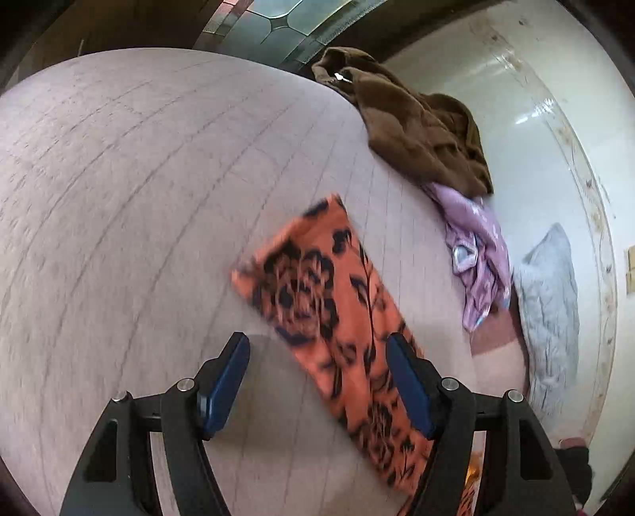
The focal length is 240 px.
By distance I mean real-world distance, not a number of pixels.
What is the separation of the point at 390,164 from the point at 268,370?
0.30 m

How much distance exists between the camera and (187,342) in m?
0.09

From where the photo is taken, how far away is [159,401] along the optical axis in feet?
0.20

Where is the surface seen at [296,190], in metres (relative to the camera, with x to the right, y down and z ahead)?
(-0.015, -0.057, 0.167)

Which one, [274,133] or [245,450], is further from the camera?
[274,133]

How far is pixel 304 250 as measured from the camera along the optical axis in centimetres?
14.5

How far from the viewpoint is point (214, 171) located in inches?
5.05

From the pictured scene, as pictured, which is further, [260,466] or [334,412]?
[334,412]

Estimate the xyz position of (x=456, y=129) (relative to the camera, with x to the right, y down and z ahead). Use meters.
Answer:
(0.379, -0.384, 0.500)

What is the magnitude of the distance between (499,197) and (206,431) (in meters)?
0.84

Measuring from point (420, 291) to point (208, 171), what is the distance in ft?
0.76

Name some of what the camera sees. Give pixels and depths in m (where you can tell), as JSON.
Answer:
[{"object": "bed", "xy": [139, 178]}, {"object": "brown garment", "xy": [417, 131], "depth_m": 0.309}, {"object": "purple cloth", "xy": [476, 254], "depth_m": 0.357}]

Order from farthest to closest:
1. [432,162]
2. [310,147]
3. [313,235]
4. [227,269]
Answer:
[432,162] → [310,147] → [313,235] → [227,269]

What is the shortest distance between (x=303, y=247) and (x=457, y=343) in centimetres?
29.2

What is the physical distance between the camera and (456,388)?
2.64 inches

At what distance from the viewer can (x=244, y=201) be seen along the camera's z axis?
0.449 ft

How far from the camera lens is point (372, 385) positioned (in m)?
0.15

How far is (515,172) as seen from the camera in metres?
0.53
